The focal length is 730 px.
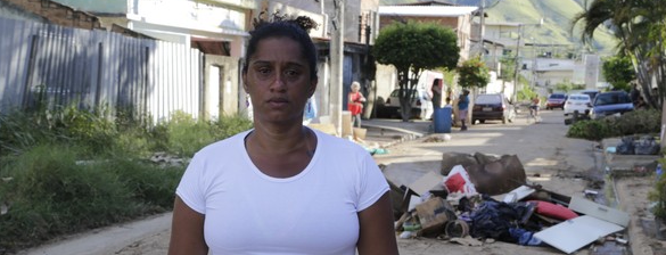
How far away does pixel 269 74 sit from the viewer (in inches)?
91.1

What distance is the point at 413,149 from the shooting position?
19277 millimetres

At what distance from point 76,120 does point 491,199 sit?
22.5 feet

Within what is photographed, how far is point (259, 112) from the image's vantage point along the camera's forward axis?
2.34m

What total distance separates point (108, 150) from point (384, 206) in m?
9.40

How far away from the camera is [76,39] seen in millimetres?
13053

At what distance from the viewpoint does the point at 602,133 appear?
23.2m

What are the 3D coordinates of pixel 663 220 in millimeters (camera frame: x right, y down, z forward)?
(3331, 936, 7312)

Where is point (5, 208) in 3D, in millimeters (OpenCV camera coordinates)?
(-3237, 804, 7283)

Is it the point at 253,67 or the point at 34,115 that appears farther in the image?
the point at 34,115

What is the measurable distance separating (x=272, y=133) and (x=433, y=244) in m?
5.72

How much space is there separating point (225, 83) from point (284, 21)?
1647cm

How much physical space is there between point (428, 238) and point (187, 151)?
5667 millimetres

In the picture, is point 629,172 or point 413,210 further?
point 629,172

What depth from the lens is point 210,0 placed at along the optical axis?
2411cm

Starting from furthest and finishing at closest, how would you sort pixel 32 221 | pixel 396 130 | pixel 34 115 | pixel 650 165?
1. pixel 396 130
2. pixel 650 165
3. pixel 34 115
4. pixel 32 221

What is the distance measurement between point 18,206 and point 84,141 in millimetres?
4290

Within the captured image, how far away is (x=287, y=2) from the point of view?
34740mm

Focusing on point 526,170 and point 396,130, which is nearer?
point 526,170

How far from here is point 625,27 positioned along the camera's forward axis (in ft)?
89.3

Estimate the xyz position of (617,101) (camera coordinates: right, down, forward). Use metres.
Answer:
(11.90, -1.07, 30.33)

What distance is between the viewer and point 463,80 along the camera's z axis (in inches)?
1626

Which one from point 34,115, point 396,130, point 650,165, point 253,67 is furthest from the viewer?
point 396,130
